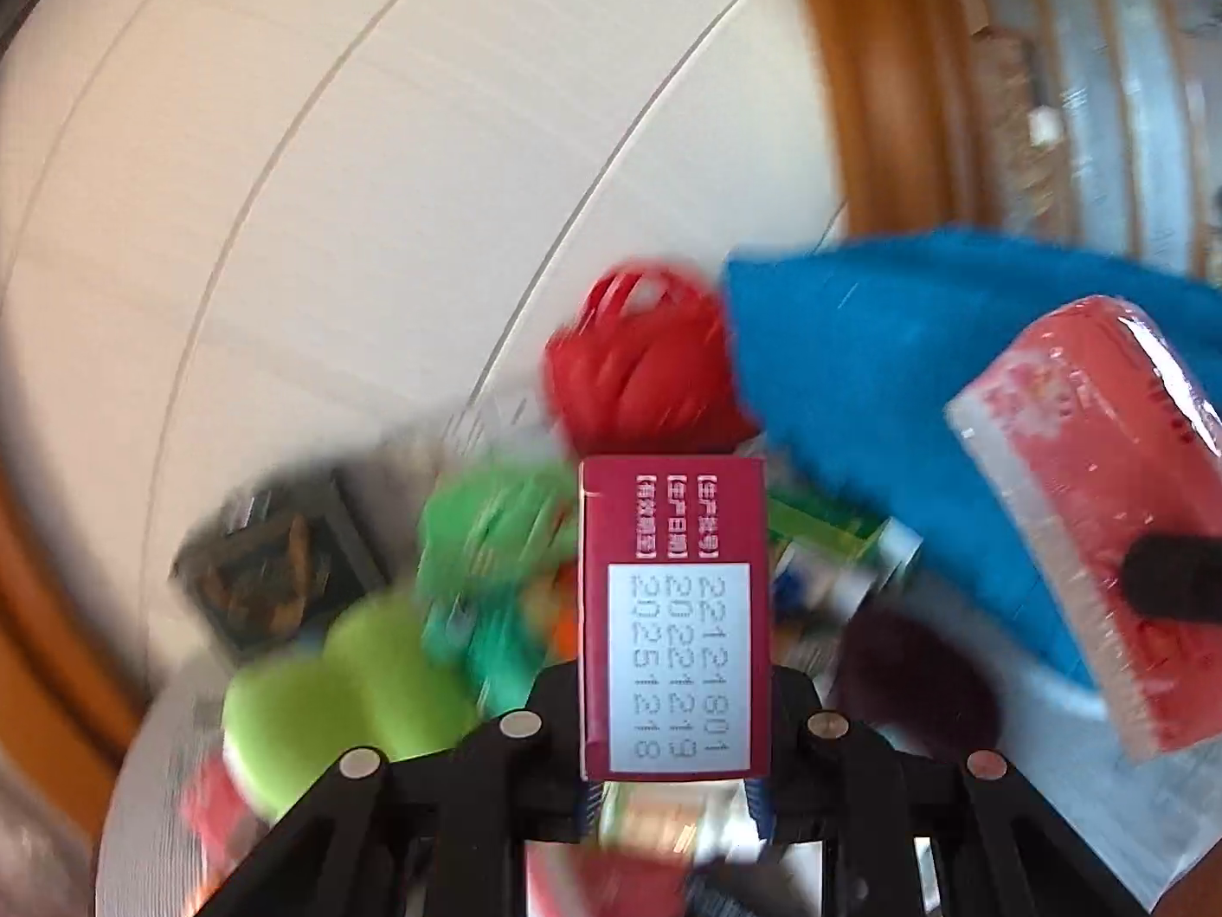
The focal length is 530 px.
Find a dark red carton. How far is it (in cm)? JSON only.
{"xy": [676, 613], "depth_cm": 6.3}
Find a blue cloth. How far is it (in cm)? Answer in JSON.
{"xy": [877, 389], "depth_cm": 41.6}
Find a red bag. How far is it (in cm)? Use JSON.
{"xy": [645, 361], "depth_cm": 64.8}
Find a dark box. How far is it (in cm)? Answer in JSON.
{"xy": [271, 560], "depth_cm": 50.8}
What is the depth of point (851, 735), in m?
0.073
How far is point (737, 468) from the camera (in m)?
0.069
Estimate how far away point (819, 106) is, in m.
0.779
